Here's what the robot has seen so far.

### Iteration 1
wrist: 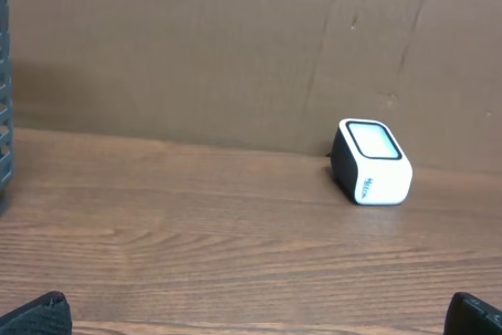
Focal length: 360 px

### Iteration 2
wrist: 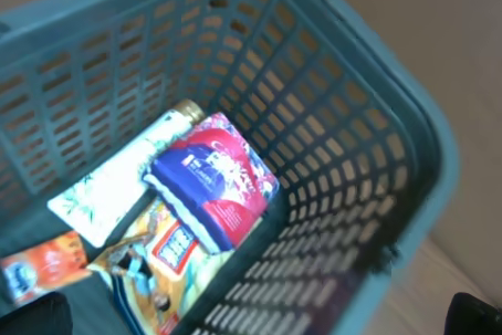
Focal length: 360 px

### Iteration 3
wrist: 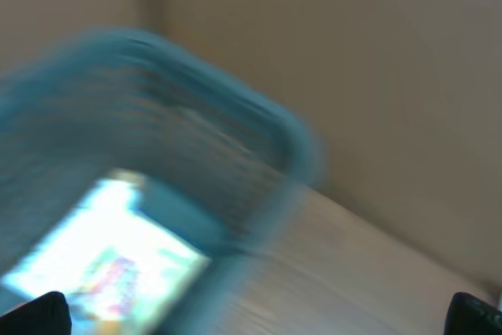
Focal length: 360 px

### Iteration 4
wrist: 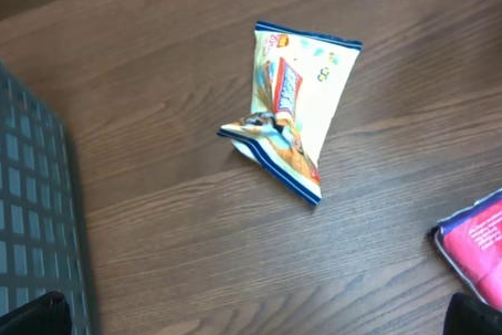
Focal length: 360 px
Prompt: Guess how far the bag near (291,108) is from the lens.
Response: ~40 cm

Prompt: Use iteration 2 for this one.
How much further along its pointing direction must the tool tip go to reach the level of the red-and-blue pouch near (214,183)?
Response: ~28 cm

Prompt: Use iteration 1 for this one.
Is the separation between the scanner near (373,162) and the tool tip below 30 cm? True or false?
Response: false

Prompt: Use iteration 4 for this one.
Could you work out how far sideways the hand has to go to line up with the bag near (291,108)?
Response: right by 4 cm

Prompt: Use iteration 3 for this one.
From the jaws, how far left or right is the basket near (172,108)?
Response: left by 10 cm

